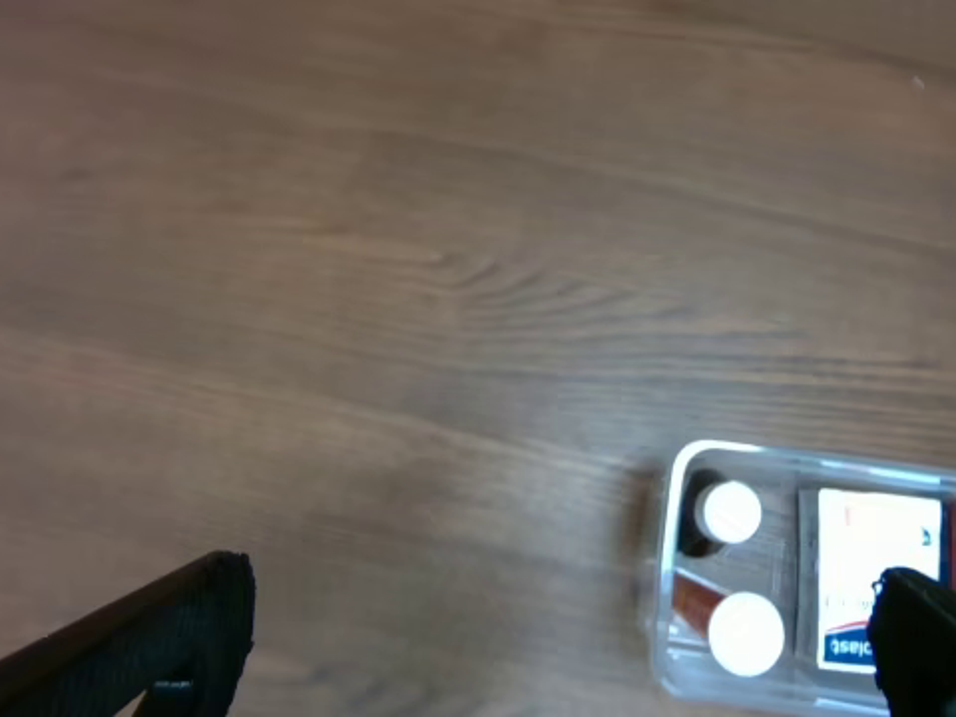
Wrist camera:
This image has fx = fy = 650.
the white cap at 745,626 left or right of hand ... Right.
gripper line to the white cap at 745,626, vertical (wrist cam) ... Down 16.2 cm.
